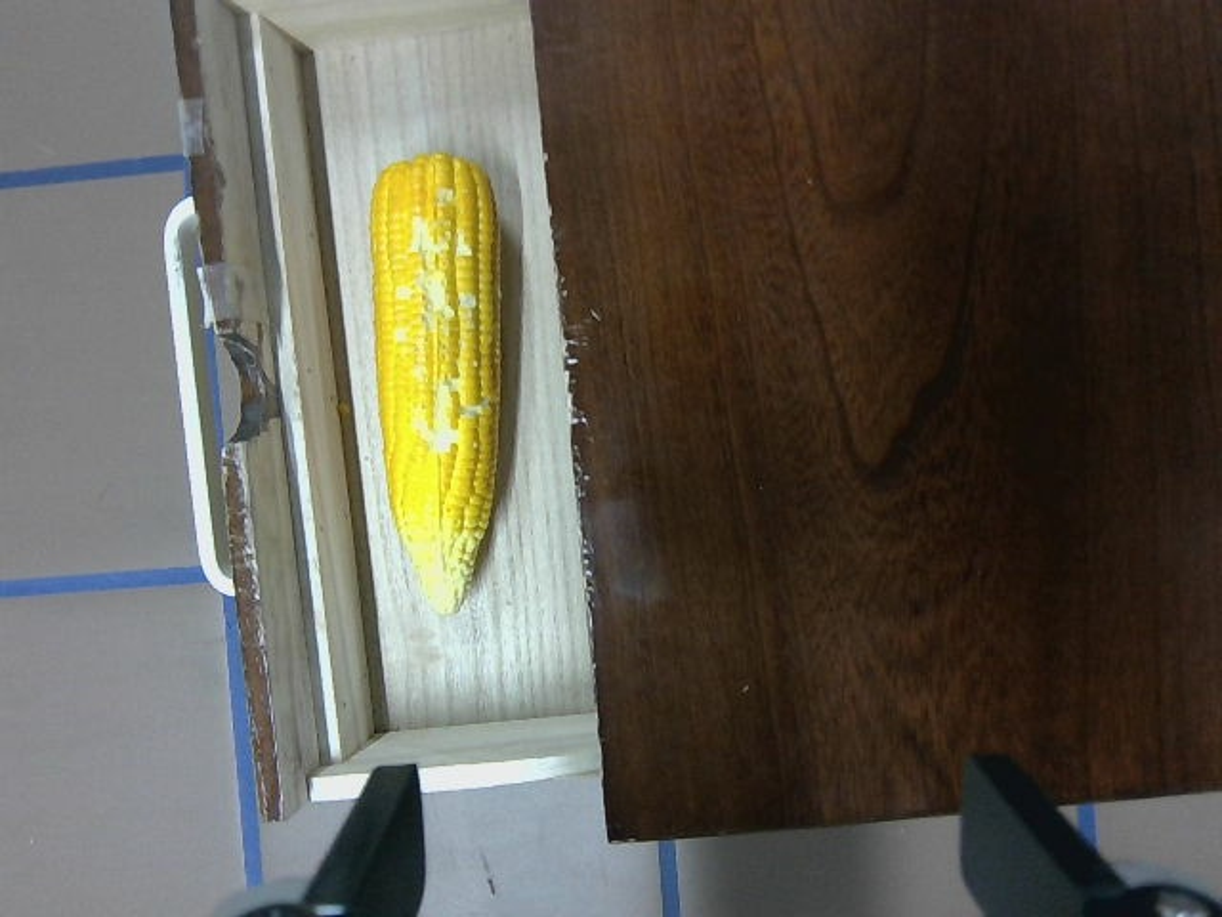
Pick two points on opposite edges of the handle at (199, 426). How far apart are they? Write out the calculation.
Physical span ≈ 15.8 cm
Edge pixels: (177, 204), (215, 586)
Span in the image = √((215 - 177)² + (586 - 204)²) = 384 px
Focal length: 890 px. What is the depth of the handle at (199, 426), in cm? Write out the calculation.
Distance = focal length × physical span / span in the image = 890 × 15.8 / 384 = 36.6 cm
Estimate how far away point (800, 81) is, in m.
0.29
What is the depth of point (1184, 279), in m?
0.29
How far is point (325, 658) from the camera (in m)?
0.36
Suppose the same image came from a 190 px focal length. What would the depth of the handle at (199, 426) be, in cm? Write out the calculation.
Distance = focal length × physical span / span in the image = 190 × 15.8 / 384 = 7.8 cm
